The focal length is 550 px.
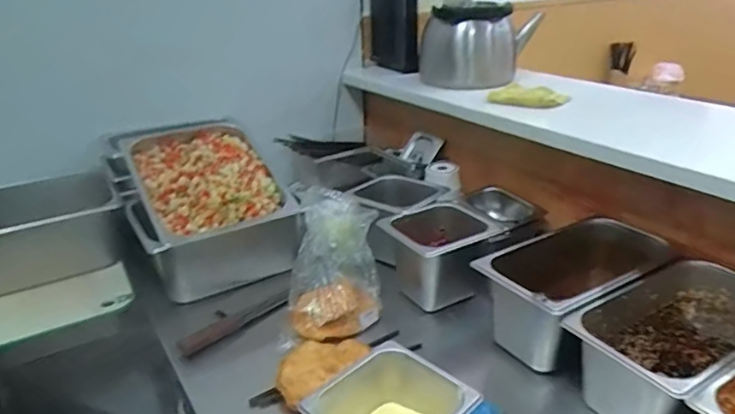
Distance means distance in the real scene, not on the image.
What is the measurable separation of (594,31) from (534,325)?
169.2 cm

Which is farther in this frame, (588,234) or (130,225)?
(130,225)

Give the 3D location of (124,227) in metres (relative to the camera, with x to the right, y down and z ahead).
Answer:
(-0.499, 0.041, 1.123)

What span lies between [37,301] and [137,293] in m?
0.178

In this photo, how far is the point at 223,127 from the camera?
123.7 cm

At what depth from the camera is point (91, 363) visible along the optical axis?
42.17 inches

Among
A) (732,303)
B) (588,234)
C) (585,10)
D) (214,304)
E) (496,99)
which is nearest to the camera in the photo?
(732,303)

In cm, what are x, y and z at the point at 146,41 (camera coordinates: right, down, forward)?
(-32.9, -24.6, 81.3)

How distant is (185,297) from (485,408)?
0.611 m

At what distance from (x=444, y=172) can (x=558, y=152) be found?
277 millimetres

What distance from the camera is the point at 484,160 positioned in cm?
129.7

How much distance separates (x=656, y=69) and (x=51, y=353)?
8.196 feet

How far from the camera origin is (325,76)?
1520 millimetres

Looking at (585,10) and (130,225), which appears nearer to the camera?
(130,225)

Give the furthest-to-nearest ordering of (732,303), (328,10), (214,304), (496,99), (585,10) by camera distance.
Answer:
(585,10), (328,10), (496,99), (214,304), (732,303)

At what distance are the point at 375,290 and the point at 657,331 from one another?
0.453 metres

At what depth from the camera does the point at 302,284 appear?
0.986m

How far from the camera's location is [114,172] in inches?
46.03

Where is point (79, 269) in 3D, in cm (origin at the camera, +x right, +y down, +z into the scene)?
(-57.8, 12.6, 109.8)

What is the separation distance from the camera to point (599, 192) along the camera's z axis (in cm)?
102.9

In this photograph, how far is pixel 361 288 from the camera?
989 mm

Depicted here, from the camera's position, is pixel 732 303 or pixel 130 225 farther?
pixel 130 225

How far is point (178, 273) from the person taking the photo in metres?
1.024
